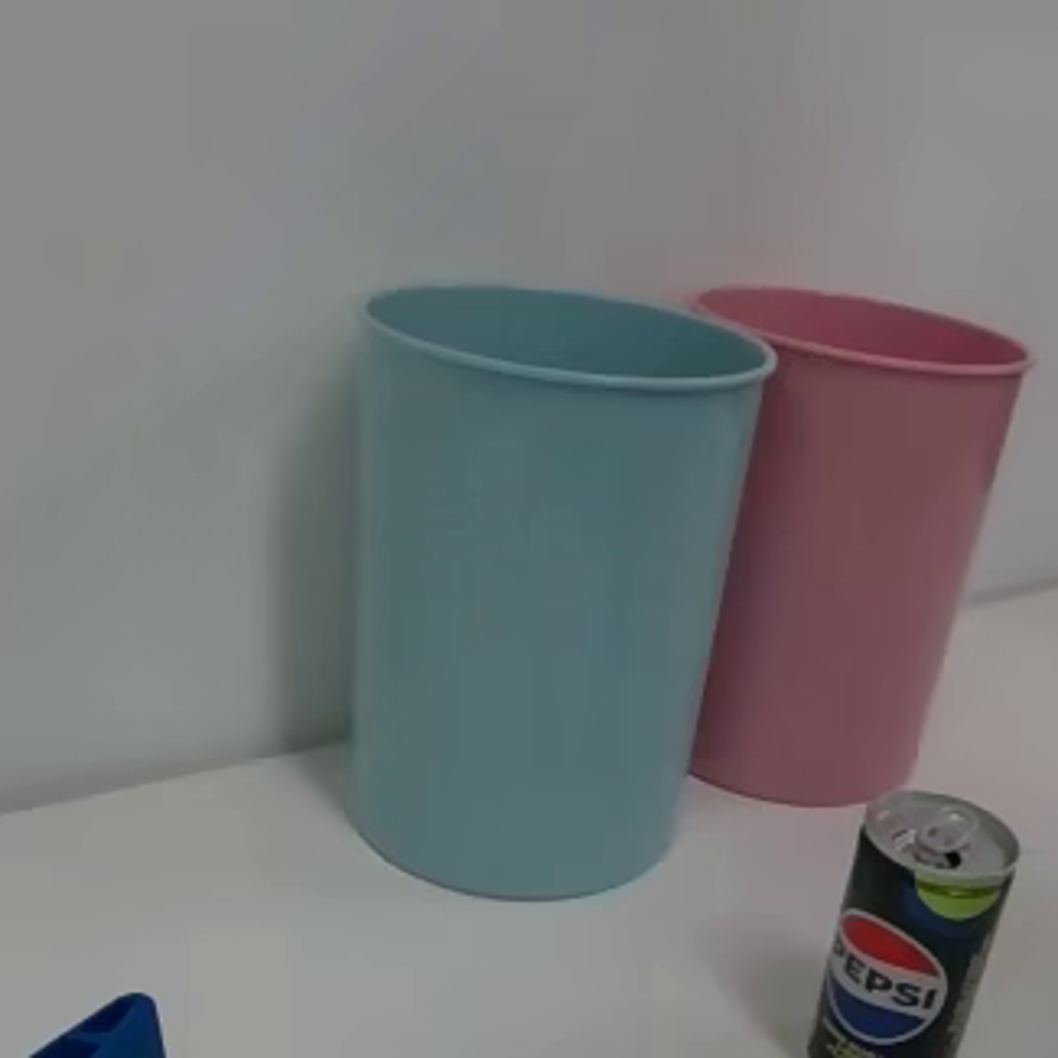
> camera to the pink bin at pixel [870, 470] distance pls
(Unit: inches) Leave out the unit.
21.4
> need width of the light blue bin at pixel [542, 535]
(Unit: inches) Leave out the unit.
5.4
> Please, the length of the light blue bin at pixel [542, 535] in inches? Leave out the unit.
10.4
> The light blue bin at pixel [542, 535] — depth in inches? Leave out the unit.
17.5
> What's the distance from my viewpoint to the can at pixel [926, 896] in inches? Leave out the unit.
15.5
